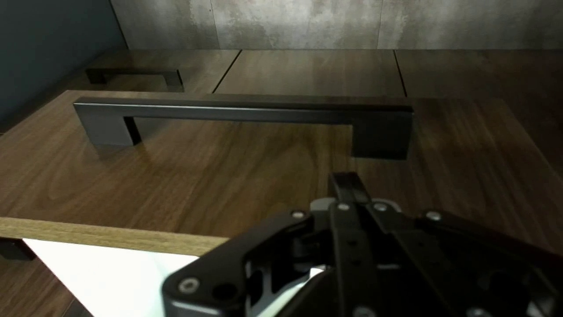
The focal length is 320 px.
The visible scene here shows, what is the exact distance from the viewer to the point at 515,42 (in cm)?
81.9

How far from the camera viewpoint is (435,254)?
92mm

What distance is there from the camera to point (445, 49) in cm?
78.1

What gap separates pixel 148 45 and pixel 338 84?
64.1cm

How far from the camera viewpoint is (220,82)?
2.372 ft

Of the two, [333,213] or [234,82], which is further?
[234,82]

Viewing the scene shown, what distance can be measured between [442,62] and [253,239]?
759 millimetres

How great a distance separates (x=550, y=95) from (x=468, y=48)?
31.1cm

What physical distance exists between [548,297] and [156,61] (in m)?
0.902

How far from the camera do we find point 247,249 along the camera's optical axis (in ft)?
0.327

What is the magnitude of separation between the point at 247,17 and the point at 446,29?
52.1cm

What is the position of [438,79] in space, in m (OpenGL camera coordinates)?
(0.316, 0.163, -0.659)

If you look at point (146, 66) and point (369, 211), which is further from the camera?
point (146, 66)

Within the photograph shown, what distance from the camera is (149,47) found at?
38.72 inches

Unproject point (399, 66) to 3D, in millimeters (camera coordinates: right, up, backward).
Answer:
(259, 209, -719)

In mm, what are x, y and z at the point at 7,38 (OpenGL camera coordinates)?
(-571, 251, -670)

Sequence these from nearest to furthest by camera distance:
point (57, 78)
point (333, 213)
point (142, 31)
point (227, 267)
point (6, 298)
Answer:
point (227, 267)
point (333, 213)
point (6, 298)
point (57, 78)
point (142, 31)

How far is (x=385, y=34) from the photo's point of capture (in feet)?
2.796

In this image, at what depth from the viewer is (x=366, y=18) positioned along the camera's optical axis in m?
0.837

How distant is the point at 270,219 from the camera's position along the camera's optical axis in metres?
0.118

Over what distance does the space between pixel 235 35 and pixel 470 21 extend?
61.4cm

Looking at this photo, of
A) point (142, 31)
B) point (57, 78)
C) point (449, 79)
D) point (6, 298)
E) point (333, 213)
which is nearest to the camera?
point (333, 213)
